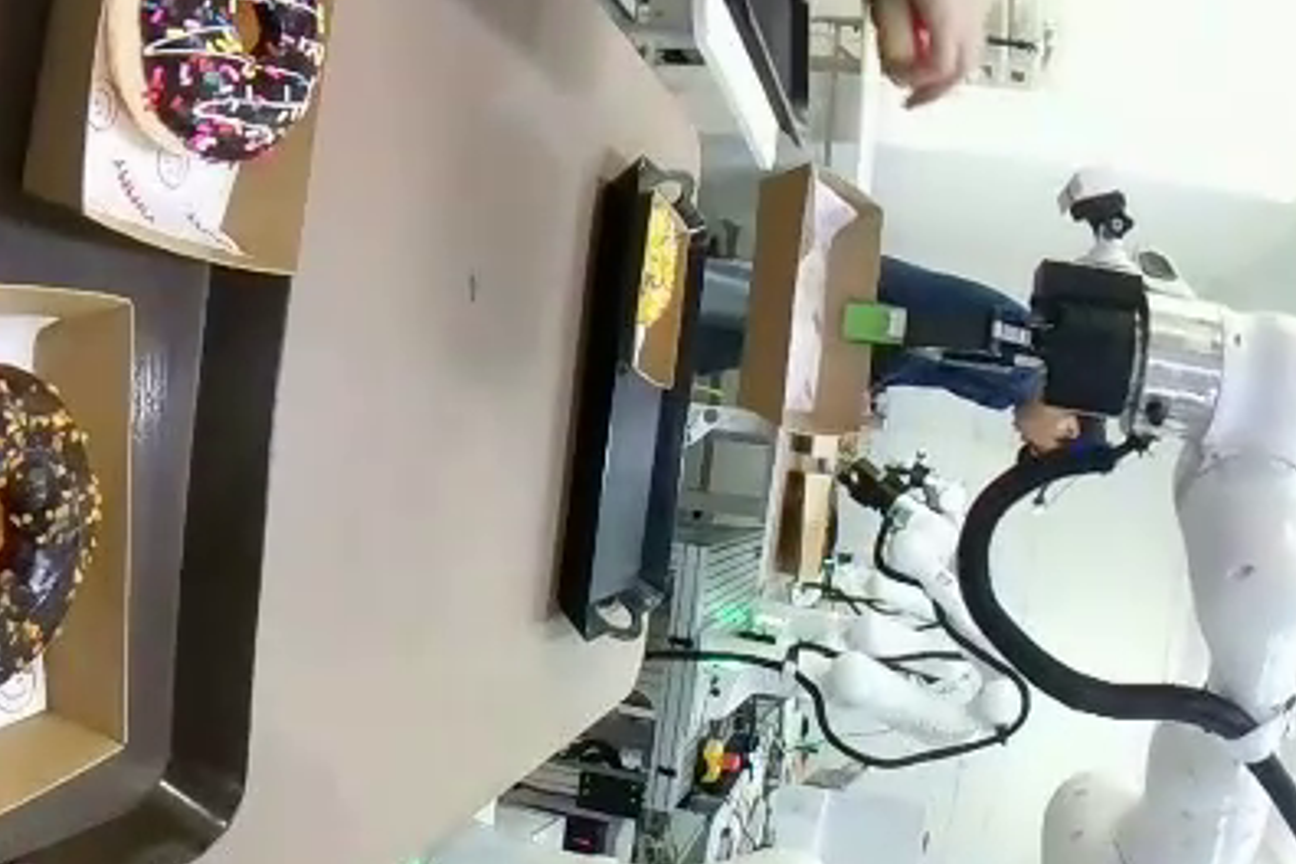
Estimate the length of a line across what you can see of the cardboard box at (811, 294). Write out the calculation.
Real size ≈ 14.7 cm
Edges: (801, 429), (821, 171)
Size in the image = √((821 − 801)² + (429 − 171)²) = 259 px
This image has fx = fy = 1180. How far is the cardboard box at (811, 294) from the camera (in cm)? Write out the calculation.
Distance from the camera = focal length × real size ÷ size in the image = 1180 × 14.7 ÷ 259 = 67.0 cm
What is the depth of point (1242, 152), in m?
3.694
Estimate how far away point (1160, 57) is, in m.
3.729
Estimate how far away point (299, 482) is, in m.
0.522
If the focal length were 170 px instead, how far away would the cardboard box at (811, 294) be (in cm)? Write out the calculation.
Distance from the camera = focal length × real size ÷ size in the image = 170 × 14.7 ÷ 259 = 9.6 cm
